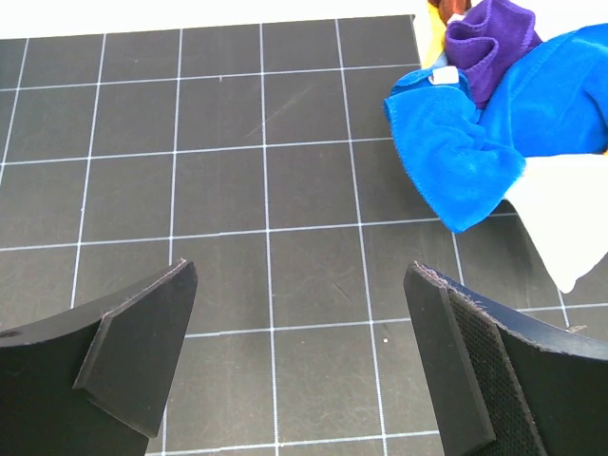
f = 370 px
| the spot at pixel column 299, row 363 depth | 38cm |
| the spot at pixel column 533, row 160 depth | 34cm |
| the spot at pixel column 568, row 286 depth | 34cm |
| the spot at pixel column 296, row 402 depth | 37cm |
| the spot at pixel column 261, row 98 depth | 48cm |
